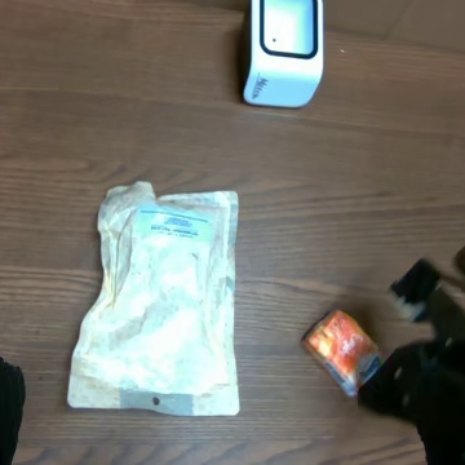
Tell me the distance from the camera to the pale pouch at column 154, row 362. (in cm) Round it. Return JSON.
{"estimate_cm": 38}
